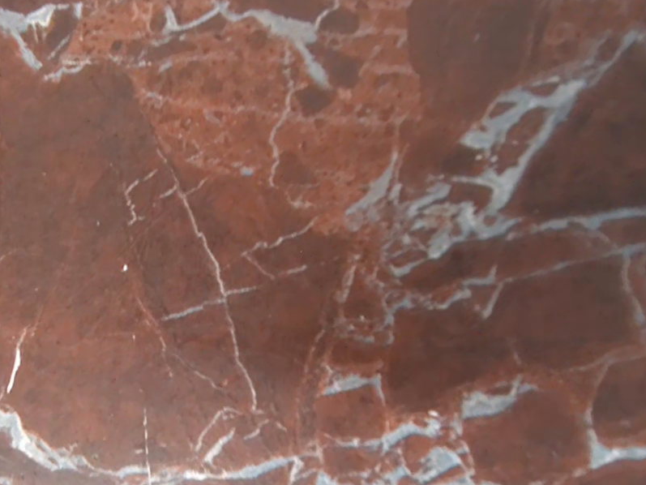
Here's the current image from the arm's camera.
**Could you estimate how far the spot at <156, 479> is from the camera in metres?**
0.153 m.

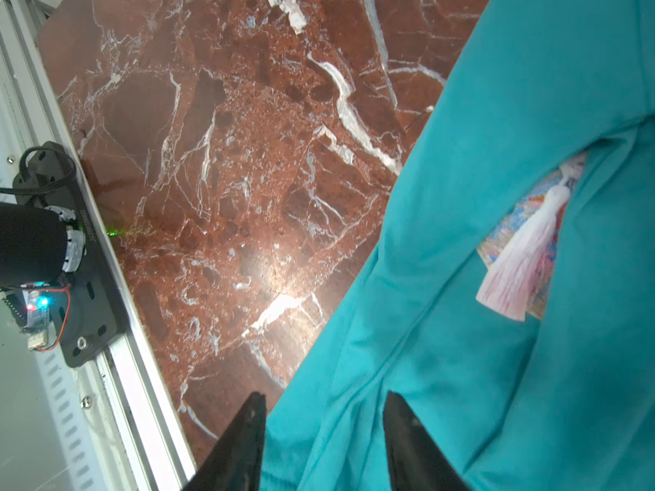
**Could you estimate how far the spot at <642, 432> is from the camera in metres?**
0.134 m.

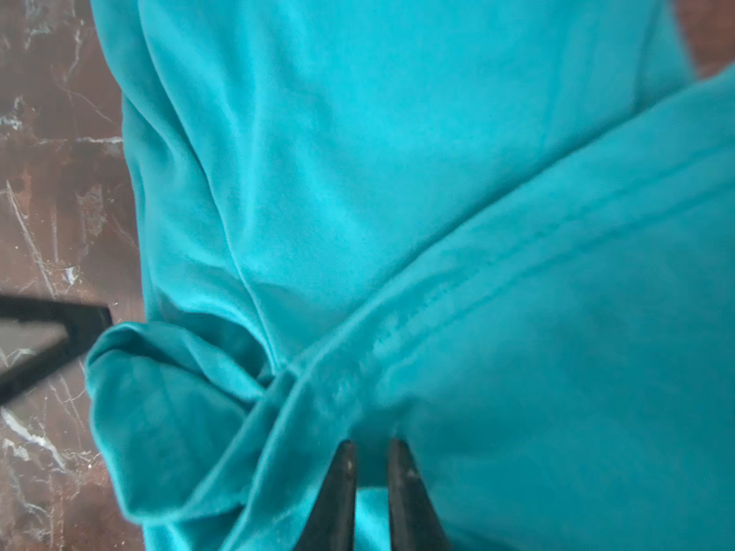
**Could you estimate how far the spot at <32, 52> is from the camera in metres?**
0.191 m.

